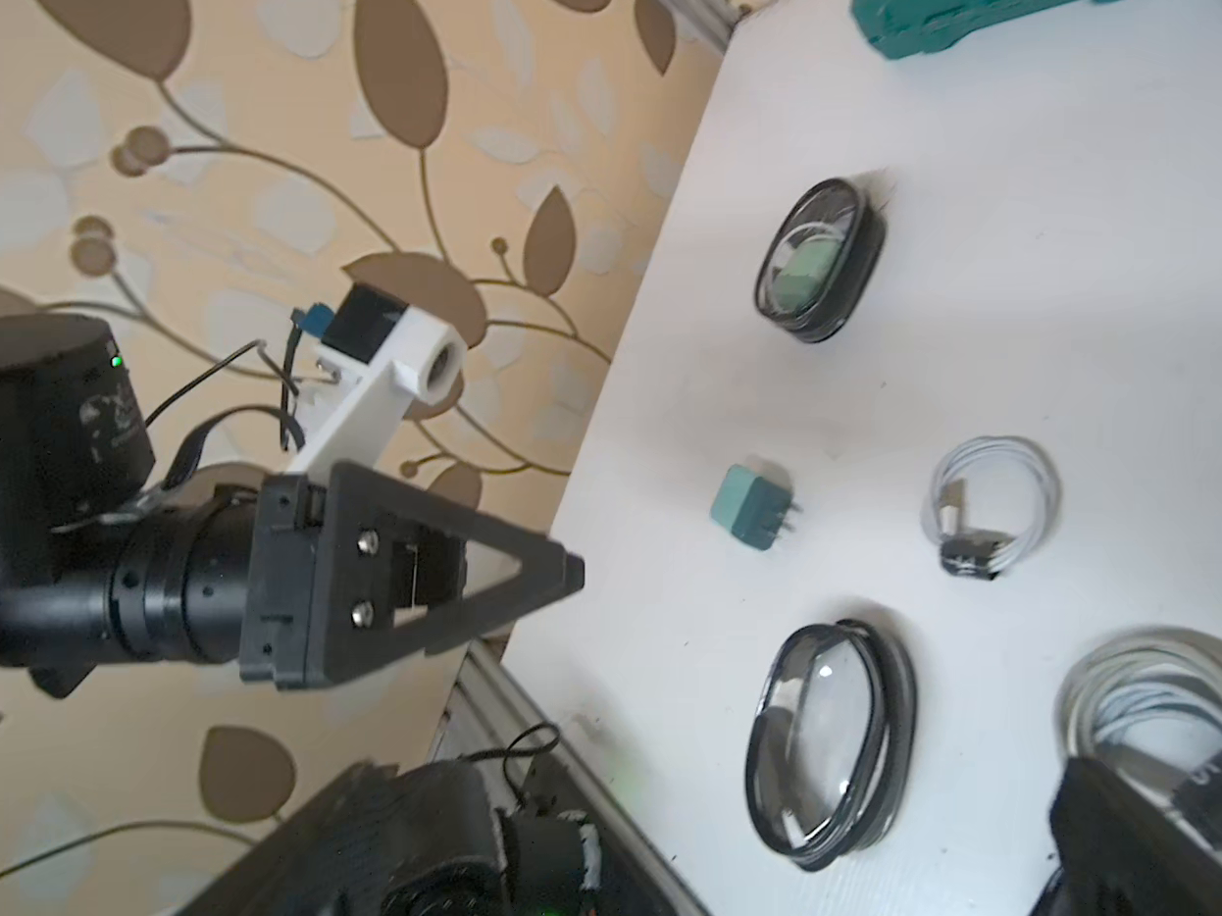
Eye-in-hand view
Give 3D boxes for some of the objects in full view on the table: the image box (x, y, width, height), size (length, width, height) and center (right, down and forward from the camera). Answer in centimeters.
- teal power adapter: [710, 465, 82, 86], [4.1, 3.4, 2.7], [9.3, 3.1, 42.9] cm

